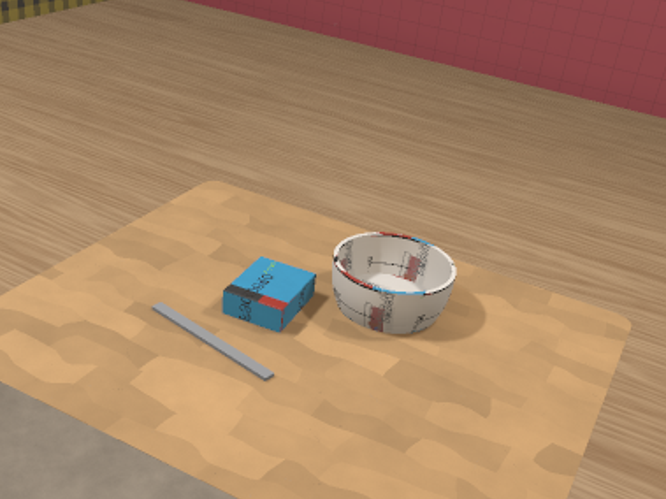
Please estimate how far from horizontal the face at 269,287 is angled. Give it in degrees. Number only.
0

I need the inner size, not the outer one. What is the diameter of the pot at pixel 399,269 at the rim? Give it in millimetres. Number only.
112

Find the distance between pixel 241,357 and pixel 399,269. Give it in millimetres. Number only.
225

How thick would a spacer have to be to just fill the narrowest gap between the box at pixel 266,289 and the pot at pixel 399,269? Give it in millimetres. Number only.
15

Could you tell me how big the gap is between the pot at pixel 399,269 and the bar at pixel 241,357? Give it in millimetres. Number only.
114

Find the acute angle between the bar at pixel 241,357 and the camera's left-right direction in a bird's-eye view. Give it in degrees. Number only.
39

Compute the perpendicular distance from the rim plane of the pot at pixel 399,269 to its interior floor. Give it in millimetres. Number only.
44

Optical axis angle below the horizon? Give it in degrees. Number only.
29

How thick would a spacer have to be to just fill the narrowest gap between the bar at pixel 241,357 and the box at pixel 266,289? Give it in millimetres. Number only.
34

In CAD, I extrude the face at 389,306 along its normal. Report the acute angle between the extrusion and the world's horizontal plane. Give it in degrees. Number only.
4

